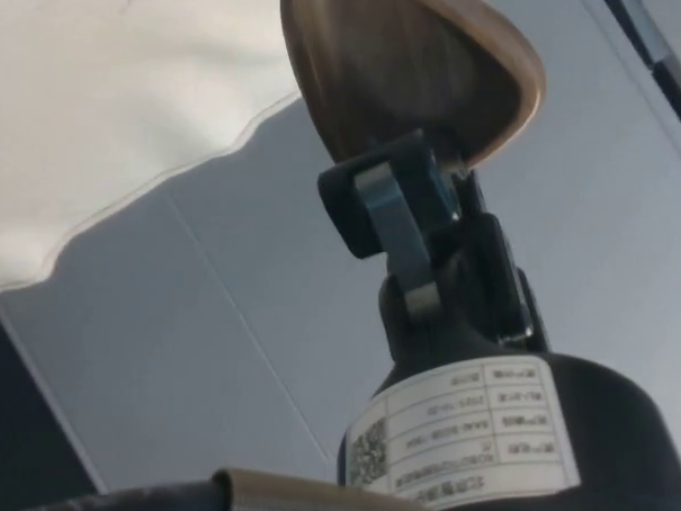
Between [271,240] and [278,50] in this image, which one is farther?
[271,240]

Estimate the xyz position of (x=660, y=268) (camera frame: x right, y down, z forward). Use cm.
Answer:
(37.2, 1.5, 79.9)

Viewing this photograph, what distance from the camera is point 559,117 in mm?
783

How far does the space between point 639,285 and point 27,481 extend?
0.736 m

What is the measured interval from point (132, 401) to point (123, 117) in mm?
414

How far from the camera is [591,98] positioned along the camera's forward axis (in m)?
0.792

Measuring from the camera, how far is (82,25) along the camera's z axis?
13.33 inches

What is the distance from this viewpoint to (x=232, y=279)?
0.759 m

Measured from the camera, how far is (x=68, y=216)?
56.1cm

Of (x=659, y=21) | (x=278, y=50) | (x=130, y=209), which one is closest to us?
(x=278, y=50)

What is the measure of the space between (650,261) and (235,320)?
48.2 cm

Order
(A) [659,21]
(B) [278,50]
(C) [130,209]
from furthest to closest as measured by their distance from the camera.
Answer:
(A) [659,21] → (C) [130,209] → (B) [278,50]

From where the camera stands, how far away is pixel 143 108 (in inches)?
17.96

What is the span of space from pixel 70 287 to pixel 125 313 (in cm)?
6.5

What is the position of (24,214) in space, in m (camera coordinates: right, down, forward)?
(-0.230, -0.030, 0.506)

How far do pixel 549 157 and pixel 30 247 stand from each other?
21.61 inches

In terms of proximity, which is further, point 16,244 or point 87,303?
point 87,303

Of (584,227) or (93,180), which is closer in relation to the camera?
(93,180)

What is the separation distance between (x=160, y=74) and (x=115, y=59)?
47mm

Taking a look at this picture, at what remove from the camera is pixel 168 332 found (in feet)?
2.496

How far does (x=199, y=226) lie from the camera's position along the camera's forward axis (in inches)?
29.31

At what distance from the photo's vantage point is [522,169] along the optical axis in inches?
30.87

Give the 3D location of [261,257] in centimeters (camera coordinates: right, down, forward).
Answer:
(-8.7, 0.2, 75.7)
